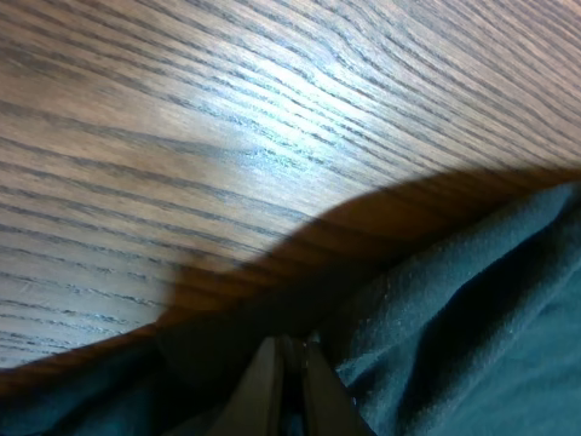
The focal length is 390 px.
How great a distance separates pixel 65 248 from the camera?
0.119 metres

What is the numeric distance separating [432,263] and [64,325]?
12.4cm

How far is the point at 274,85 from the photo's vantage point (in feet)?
0.401

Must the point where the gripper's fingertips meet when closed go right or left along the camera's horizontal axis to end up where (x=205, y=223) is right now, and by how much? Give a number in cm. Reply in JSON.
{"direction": "left", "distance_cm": 2.8}

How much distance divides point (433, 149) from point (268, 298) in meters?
0.082

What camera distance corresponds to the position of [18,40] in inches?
3.95

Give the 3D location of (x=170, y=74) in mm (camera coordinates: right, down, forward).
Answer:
(-35, -41, 113)

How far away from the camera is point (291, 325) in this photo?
0.448ft

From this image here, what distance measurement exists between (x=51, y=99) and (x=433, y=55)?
12.0cm

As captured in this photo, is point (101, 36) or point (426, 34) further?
point (426, 34)

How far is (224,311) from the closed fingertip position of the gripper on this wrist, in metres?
0.051

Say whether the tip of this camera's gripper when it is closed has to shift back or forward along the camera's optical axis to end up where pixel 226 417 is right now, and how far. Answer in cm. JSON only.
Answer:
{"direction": "back", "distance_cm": 3.6}

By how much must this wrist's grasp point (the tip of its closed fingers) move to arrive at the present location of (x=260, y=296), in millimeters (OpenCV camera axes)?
(-10, -6, 47)

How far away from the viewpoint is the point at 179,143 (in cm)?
11.9

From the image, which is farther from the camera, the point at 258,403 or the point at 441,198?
the point at 441,198

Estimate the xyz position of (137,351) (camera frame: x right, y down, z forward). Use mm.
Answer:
(-52, 45, 133)

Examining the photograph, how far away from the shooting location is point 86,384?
12.8 cm

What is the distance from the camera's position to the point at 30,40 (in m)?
0.101

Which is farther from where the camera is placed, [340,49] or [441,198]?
[441,198]

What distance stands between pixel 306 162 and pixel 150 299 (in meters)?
0.069

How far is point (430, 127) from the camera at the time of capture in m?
0.143

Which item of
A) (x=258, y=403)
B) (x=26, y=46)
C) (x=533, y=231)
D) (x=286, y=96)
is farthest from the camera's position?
(x=533, y=231)

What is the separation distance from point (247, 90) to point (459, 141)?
0.271 ft

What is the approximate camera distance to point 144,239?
0.125 m

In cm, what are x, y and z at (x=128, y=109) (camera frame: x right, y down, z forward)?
(-4.6, -3.1, 11.2)

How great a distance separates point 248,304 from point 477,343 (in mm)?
91

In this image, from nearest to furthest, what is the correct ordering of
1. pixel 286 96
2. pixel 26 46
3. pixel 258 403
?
pixel 258 403
pixel 26 46
pixel 286 96
